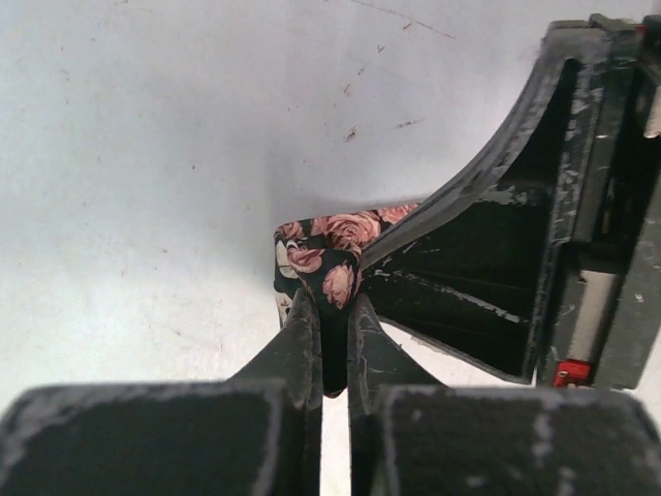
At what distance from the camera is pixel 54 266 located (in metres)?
0.176

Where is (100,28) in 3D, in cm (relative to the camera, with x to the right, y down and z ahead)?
(-8.8, -8.5, 17.3)

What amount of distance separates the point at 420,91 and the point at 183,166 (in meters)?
0.123

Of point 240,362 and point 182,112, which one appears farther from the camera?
point 240,362

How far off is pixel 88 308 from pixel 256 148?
0.096m

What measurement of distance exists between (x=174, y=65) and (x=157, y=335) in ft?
0.371

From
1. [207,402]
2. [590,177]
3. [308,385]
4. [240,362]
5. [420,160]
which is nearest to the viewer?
[207,402]

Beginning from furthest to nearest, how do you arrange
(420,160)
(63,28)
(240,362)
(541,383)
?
(420,160)
(240,362)
(63,28)
(541,383)

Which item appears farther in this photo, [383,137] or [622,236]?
[383,137]

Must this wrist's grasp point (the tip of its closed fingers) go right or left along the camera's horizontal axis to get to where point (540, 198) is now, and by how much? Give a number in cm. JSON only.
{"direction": "right", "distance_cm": 5.1}

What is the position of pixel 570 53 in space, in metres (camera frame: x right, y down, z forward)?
(0.051, -0.041, 0.091)

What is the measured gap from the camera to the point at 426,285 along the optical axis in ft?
0.491

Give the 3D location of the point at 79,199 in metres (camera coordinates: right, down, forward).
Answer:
(-0.098, -0.019, 0.177)

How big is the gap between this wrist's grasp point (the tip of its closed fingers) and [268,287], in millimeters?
67

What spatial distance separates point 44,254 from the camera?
0.175 metres

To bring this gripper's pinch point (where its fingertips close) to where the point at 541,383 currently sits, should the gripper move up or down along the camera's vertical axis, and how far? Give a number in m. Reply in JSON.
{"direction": "down", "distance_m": 0.021}

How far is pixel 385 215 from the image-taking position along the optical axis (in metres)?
0.209

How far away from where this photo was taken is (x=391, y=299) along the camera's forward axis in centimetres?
16.0

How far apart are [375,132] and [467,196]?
10.7 centimetres

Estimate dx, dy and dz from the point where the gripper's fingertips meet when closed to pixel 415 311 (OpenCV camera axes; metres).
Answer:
(0.027, 0.005, 0.008)

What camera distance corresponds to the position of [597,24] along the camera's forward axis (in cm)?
10.6

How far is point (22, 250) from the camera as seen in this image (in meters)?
0.172

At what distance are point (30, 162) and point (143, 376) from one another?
0.096 metres

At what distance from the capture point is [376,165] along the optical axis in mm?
221

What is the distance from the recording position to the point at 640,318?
0.101 m

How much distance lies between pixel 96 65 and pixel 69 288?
88 millimetres

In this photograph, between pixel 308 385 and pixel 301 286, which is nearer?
pixel 308 385
